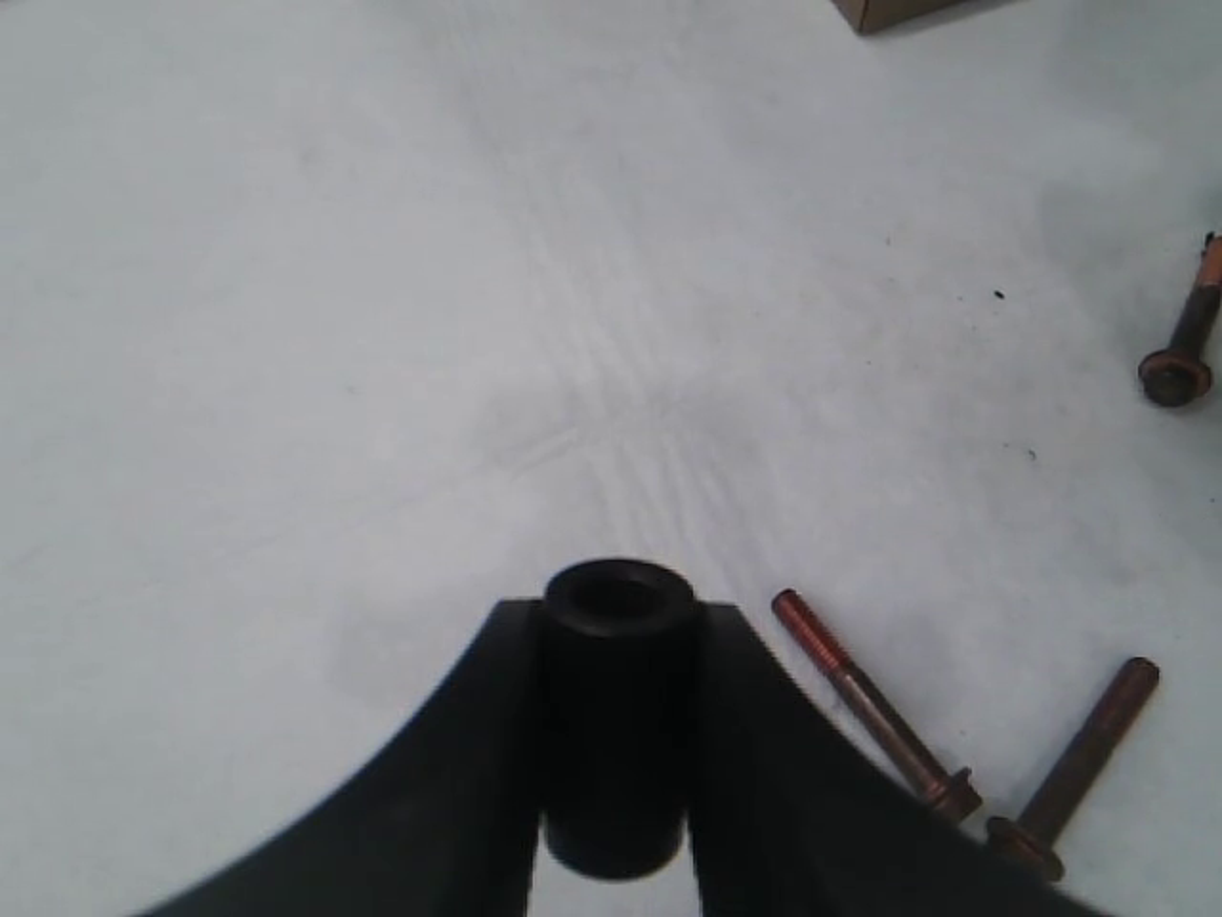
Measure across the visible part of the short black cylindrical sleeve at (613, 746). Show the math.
Physical size ≈ 3.8 cm
Opposite edges: (603, 880), (628, 560)
Size in the image = √((628 - 603)² + (880 - 560)²) = 321 px
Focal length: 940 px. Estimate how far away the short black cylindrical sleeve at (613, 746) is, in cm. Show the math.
Distance from the camera = focal length · physical size / size in the image = 940 · 3.8 / 321 = 11.1 cm
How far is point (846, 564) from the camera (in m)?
0.29
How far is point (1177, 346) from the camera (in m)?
0.31
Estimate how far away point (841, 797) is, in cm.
7.5
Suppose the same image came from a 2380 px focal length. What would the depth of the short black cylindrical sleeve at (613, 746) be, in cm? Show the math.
Distance from the camera = focal length · physical size / size in the image = 2380 · 3.8 / 321 = 28.2 cm
